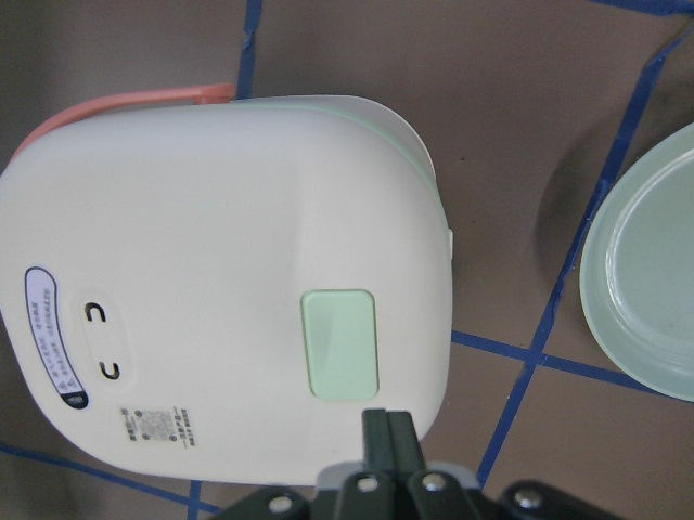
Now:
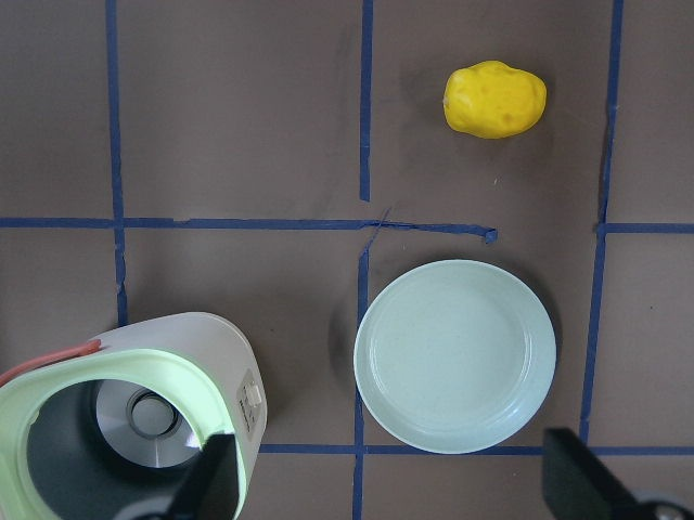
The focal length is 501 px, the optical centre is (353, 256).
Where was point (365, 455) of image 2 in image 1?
[539, 366]
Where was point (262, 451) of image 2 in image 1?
hidden
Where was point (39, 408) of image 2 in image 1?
hidden
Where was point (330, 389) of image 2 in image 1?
[521, 266]
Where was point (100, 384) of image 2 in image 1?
hidden
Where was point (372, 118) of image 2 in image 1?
out of view
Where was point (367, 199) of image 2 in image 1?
out of view
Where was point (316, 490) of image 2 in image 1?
[456, 392]
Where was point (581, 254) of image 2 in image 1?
out of view
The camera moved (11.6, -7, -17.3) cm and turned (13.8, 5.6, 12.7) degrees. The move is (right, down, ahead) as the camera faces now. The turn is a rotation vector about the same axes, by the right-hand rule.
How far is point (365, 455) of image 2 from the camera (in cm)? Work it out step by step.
Match in image 1: (539, 366)
Lens distortion: small
Corrected for the turn = (539, 366) rotated by (-13.8, -5.6, -12.7) degrees = (531, 453)
Parallax in x = 531 − 365 = 166 px
Pixels from centre = 531 − 353 = 178 px
Depth = (focal length × move right − pixels from centre × move ahead) / parallax = (501 × 11.6 − 178 × (-17.3)) / 166 = (5811.6 − (-3079.4)) / 166 = 8891 / 166 = 53.6 cm
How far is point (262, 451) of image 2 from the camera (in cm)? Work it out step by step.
Match in image 1: hidden, so can't triangulate
Depth ≈ 53.4 cm
